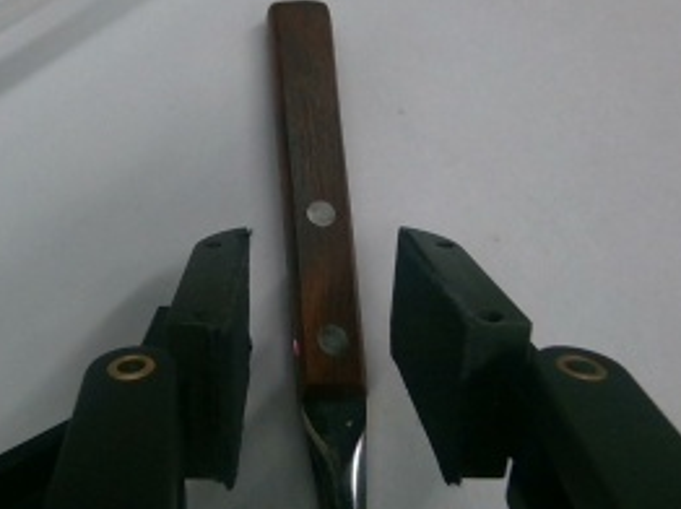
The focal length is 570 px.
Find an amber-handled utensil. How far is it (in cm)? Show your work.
Position in the image: (328, 349)
Edges: (289, 278), (353, 273)
Size in the image = sqrt((353 - 289)**2 + (278 - 273)**2) = 64 px
Physical size ~ 1.3 cm
Distance from the camera = focal length * physical size / size in the image = 570 * 1.3 / 64 = 11.6 cm
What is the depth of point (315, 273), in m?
0.116
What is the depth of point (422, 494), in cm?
10.9
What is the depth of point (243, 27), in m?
0.151
